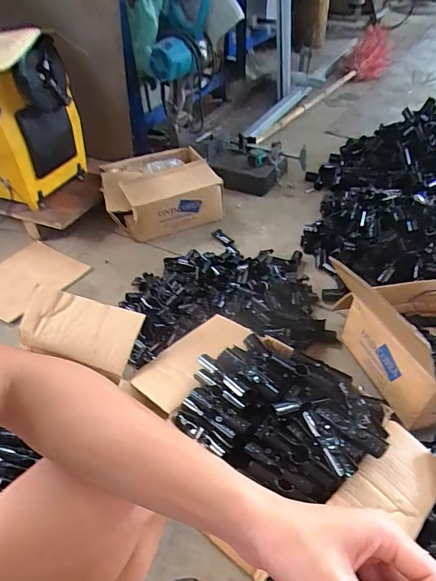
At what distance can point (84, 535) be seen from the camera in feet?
0.992

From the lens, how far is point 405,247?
1.135 m

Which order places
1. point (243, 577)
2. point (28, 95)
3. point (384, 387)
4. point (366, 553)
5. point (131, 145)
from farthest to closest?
point (131, 145) → point (28, 95) → point (384, 387) → point (243, 577) → point (366, 553)

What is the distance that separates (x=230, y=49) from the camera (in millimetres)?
2598

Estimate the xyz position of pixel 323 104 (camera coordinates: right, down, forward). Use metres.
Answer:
(0.570, -0.922, 2.361)

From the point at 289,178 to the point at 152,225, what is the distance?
629 mm

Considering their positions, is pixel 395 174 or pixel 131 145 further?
pixel 131 145

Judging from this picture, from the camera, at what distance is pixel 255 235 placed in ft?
4.625

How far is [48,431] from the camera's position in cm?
30.4

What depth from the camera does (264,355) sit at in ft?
2.595

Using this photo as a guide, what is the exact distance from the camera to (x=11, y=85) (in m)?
1.327

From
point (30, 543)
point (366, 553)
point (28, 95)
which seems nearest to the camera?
point (366, 553)

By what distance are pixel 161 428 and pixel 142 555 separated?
194 millimetres

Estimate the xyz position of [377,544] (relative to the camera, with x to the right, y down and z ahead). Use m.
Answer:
(0.103, 0.162, 0.222)

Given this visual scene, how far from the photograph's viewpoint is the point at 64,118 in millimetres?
1469

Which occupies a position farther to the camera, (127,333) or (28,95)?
(28,95)

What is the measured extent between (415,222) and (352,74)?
1752 millimetres

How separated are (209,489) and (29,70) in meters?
1.376

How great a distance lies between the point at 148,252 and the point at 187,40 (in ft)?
2.691

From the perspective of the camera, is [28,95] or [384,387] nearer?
[384,387]

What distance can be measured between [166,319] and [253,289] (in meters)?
0.247

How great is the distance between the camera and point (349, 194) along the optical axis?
55.31 inches

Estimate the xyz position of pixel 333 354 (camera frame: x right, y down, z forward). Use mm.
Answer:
(301, 172, 1004)
